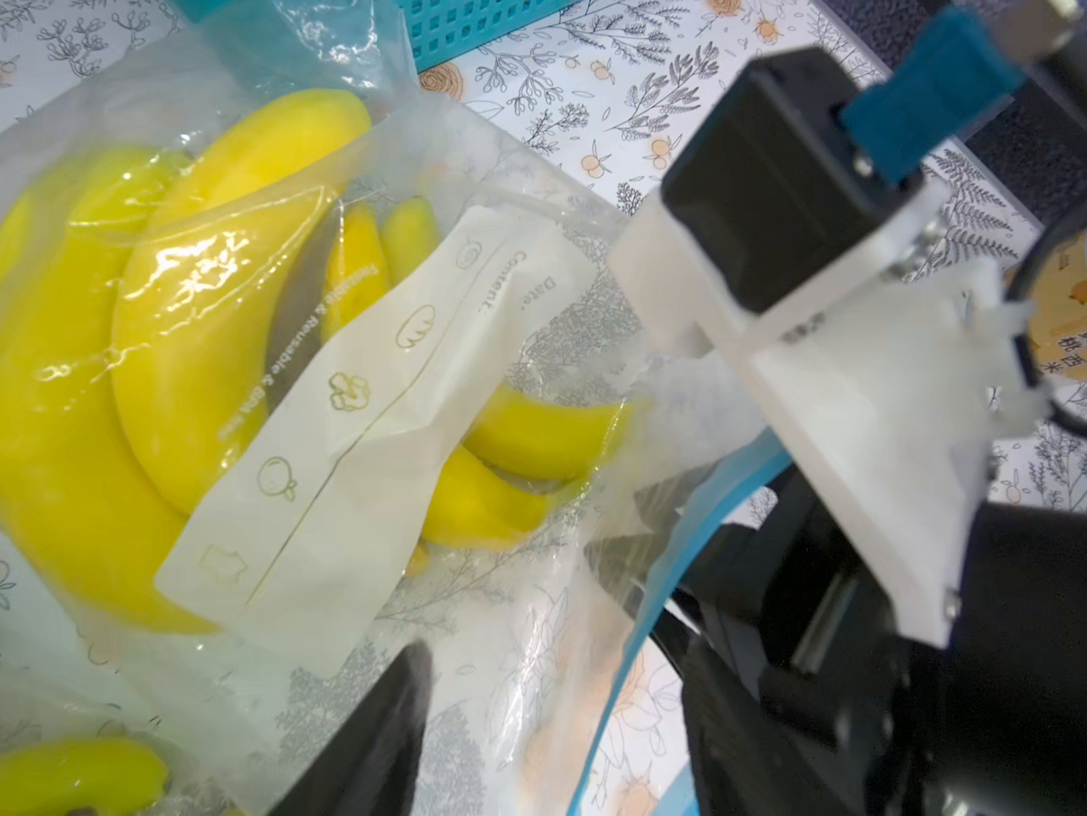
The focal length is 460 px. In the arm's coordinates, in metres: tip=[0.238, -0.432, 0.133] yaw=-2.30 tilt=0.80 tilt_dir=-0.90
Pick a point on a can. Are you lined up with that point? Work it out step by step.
Can: pixel (1084, 318)
Spot straight below the gripper: (505, 611)
Error right in the image ≈ 0.287 m
Error up in the image ≈ 0.129 m
Image right, in the arm's axes = (cos(yaw), sin(yaw)) = (cos(-2.30), sin(-2.30)) = (-0.666, -0.746)
Image up, in the arm's axes = (-sin(yaw), cos(yaw)) = (0.746, -0.666)
Move = error right × image right + error up × image up = 0.287 × (-0.666, -0.746) + 0.129 × (0.746, -0.666) = (-0.095, -0.300) m
New position = tip + move = (0.238, -0.432) + (-0.095, -0.300) = (0.143, -0.732) m
Length of the move = √((-0.095)² + (-0.300)²) = 0.315 m
Lined up (within 0.02 m)? 0.315 ≥ 0.02, so no
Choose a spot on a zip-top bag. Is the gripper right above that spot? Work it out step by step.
Zip-top bag: pixel (199, 275)
Spot straight below the gripper: (505, 611)
Error right in the image ≈ -0.098 m
Error up in the image ≈ 0.093 m
Image right, in the arm's axes = (cos(yaw), sin(yaw)) = (cos(-2.30), sin(-2.30)) = (-0.666, -0.746)
Image up, in the arm's axes = (-sin(yaw), cos(yaw)) = (0.746, -0.666)
Move = error right × image right + error up × image up = -0.098 × (-0.666, -0.746) + 0.093 × (0.746, -0.666) = (0.135, 0.011) m
New position = tip + move = (0.238, -0.432) + (0.135, 0.011) = (0.373, -0.421) m
Length of the move = √(0.135² + 0.011²) = 0.135 m
Lined up (within 0.02 m)? 0.135 ≥ 0.02, so no
